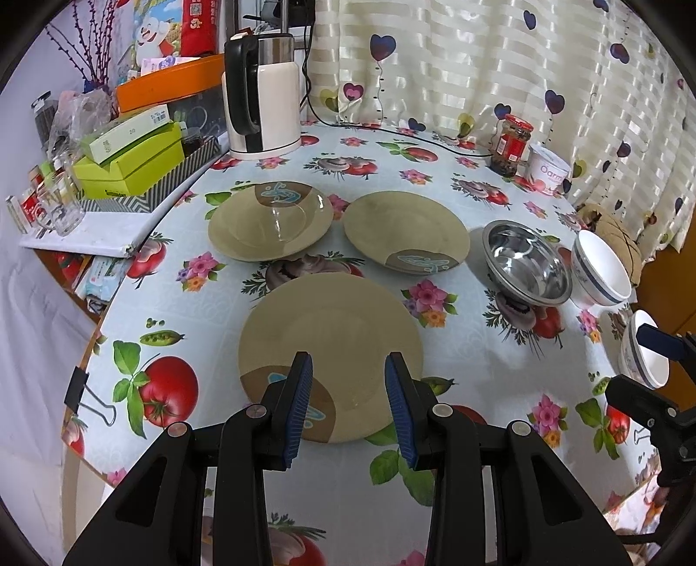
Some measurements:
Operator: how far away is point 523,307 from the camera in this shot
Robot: Close to 10.0 inches.
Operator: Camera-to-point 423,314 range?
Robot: 9.6 inches from the camera.
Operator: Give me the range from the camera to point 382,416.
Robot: Looks like 7.0 inches.
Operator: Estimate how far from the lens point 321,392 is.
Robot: Close to 7.6 inches.
